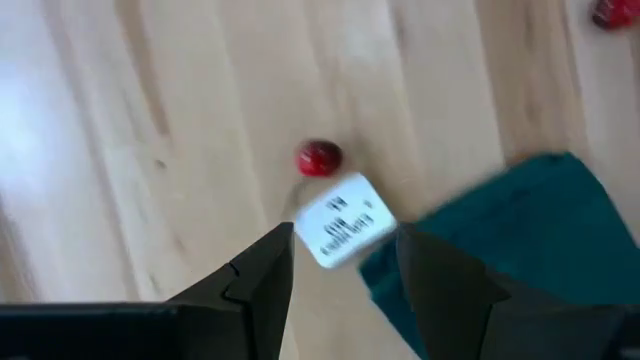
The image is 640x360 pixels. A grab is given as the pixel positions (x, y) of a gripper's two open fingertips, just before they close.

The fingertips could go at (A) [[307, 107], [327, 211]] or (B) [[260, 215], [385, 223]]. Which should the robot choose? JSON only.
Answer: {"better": "A", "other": "misses"}

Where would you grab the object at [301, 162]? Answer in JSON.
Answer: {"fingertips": [[316, 121], [324, 196]]}

